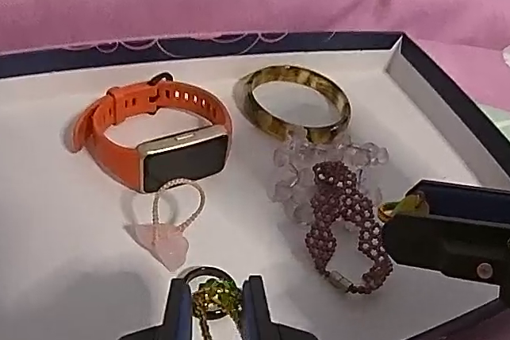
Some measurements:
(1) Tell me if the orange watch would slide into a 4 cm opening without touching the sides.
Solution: No
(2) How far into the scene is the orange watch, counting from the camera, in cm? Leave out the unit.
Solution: 20.8
